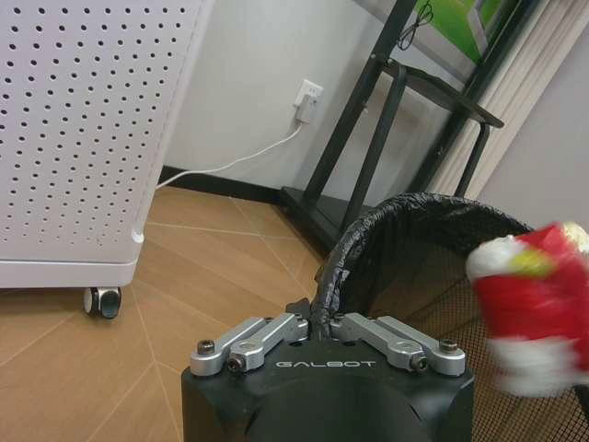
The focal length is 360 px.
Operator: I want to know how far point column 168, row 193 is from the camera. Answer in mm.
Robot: 1009 mm
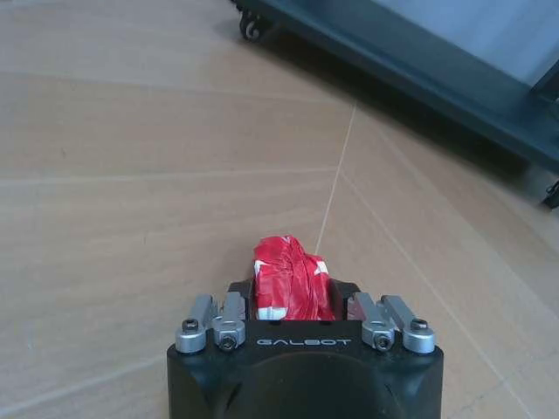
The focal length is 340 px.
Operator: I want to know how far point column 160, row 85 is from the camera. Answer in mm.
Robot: 315 mm
